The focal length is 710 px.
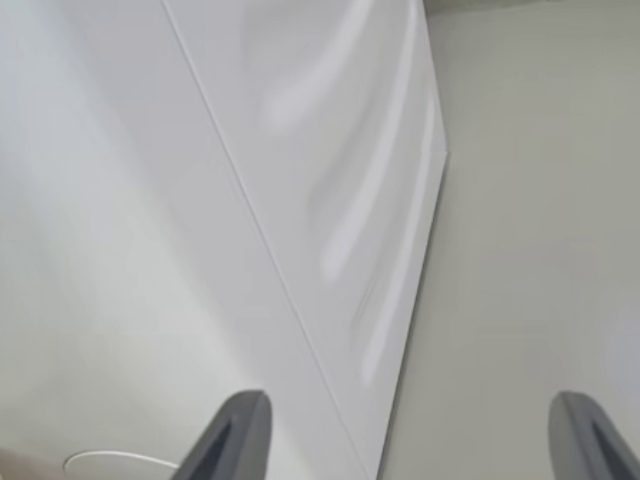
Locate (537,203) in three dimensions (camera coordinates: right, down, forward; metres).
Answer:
(0.196, -0.032, 0.613)

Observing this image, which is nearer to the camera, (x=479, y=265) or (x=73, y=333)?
(x=73, y=333)

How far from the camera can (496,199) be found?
63.1 centimetres

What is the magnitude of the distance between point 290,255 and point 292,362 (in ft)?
0.164

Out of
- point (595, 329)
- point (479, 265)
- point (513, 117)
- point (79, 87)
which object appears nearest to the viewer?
point (79, 87)

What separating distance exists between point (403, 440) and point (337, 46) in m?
0.258

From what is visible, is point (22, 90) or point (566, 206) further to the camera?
point (566, 206)

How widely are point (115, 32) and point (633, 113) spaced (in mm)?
593

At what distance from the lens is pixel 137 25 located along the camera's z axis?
0.754 feet

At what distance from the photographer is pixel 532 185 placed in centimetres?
63.3

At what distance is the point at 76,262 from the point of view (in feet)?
0.860

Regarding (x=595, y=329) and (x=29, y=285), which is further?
(x=595, y=329)

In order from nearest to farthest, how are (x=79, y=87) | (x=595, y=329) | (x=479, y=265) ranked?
(x=79, y=87), (x=595, y=329), (x=479, y=265)

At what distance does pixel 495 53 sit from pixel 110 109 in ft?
2.298

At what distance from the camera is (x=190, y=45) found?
255 millimetres

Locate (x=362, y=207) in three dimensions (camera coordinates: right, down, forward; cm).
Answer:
(2.7, -1.9, 42.5)

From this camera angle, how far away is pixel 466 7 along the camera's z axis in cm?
90.0

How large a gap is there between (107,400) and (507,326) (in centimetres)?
30.8

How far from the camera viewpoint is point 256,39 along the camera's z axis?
0.993ft

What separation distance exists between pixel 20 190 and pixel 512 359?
1.192 feet

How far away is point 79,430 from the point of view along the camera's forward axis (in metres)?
0.360

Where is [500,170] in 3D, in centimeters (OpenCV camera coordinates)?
(17.5, -6.5, 66.2)

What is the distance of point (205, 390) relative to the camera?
302 millimetres
